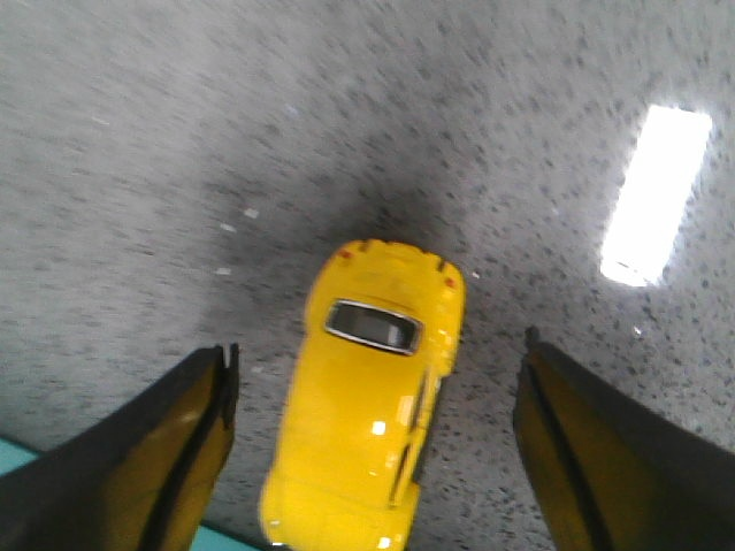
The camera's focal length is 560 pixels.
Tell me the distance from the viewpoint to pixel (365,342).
approximately 15.4 centimetres
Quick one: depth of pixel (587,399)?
approximately 8.7 centimetres
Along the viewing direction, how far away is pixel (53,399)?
approximately 22.6 centimetres
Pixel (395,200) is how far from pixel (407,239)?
approximately 1.3 centimetres
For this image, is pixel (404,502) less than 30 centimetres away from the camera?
yes
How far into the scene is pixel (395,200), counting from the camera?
approximately 18.2 centimetres
